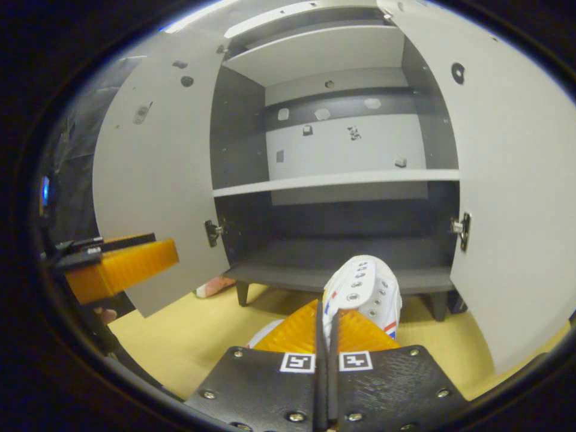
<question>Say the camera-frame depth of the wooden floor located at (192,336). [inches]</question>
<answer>Maybe 13.3 in.</answer>
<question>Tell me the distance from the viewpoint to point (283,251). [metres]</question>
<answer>The depth is 0.503 m.</answer>
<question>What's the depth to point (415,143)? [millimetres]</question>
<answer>The depth is 421 mm.</answer>
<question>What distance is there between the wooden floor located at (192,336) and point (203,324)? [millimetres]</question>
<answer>Roughly 56 mm in a straight line.</answer>
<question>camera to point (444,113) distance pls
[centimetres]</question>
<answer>I'd estimate 20.4 cm.</answer>
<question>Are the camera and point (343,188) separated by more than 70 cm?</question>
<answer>no</answer>
